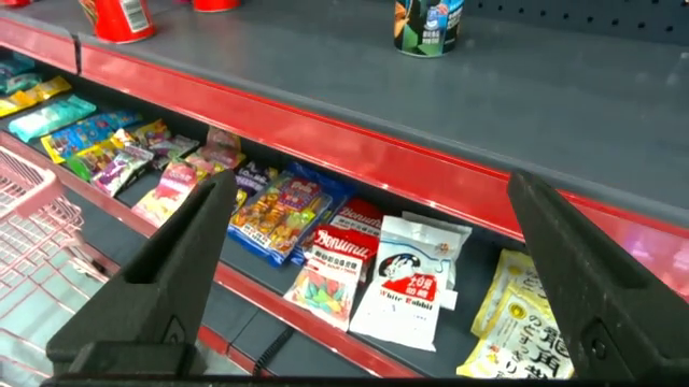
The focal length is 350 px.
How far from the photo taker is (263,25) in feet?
1.509

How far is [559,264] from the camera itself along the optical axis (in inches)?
3.74

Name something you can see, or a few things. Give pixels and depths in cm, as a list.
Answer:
- black can (427, 25): 34.3 cm

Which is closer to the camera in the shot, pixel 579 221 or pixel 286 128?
pixel 579 221

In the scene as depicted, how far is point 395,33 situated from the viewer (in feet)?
1.230

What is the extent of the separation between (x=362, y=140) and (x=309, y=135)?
0.163 feet

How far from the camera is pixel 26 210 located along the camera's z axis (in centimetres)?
52.6

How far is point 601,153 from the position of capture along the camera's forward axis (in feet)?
0.800

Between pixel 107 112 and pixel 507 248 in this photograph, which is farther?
pixel 107 112

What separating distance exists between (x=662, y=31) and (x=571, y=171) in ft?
0.989

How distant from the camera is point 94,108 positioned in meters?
1.099

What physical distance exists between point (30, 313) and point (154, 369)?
4.873ft

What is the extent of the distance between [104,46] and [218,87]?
18.4 centimetres

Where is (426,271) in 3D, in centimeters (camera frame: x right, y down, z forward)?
(14.4, 13.1, 61.1)

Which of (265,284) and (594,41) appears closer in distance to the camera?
(594,41)

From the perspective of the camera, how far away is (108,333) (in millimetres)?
66

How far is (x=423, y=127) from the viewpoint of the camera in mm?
265

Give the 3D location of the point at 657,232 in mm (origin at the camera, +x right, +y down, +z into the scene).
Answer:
(180, 21, 201)
